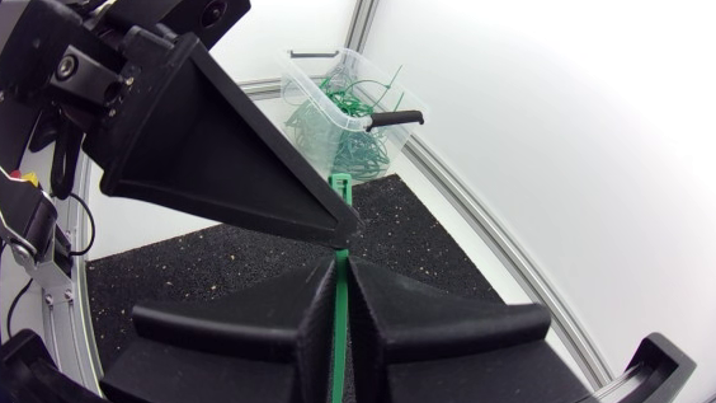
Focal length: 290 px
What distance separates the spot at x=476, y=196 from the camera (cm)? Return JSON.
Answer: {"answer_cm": 58}
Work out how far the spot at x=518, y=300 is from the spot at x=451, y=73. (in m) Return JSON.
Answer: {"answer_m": 0.48}
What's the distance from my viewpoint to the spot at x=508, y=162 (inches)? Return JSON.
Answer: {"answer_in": 20}
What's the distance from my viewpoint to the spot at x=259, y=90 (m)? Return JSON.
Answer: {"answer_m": 0.65}
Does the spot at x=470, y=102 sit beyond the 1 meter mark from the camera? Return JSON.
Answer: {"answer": false}
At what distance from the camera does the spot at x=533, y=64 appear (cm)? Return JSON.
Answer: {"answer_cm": 40}
